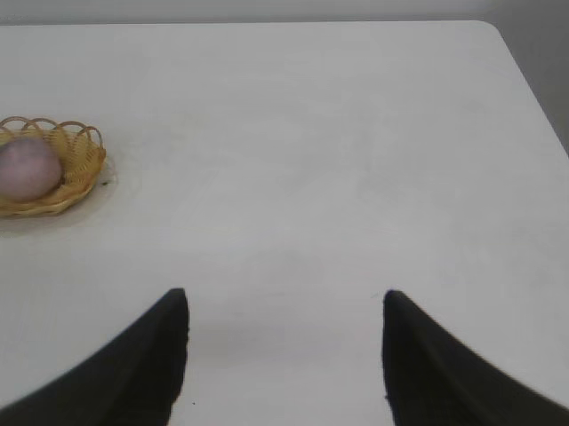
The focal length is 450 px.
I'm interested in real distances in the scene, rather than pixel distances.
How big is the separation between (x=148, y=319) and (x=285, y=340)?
0.838 ft

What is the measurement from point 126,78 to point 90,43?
107 mm

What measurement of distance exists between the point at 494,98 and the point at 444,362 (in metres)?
0.523

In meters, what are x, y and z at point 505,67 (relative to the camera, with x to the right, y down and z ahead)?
(0.275, -0.172, 0.581)

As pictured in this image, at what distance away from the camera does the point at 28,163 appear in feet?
1.353

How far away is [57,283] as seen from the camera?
15.03 inches

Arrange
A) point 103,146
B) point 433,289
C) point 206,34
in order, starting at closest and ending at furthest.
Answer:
point 433,289
point 103,146
point 206,34

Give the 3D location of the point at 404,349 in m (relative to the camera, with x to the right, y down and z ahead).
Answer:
(0.026, 0.032, 0.102)

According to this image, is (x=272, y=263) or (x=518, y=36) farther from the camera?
(x=518, y=36)

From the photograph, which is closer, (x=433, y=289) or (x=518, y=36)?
(x=433, y=289)

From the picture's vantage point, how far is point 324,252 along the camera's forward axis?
396 millimetres

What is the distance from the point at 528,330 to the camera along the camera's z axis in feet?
1.138

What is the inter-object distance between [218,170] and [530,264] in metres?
0.298

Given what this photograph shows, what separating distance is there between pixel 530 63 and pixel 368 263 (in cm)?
47.4

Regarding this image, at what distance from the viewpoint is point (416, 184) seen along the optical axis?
44.9 centimetres

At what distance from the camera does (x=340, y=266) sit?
0.387 metres

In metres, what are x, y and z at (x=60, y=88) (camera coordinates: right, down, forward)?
(-0.275, -0.140, 0.559)

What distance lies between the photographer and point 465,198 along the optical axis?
43.6cm

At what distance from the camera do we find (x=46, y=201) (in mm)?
423

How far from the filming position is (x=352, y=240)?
40.4 cm

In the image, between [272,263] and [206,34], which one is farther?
[206,34]

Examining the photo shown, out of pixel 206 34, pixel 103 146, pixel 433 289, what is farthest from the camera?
pixel 206 34

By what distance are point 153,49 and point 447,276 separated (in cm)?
47.5
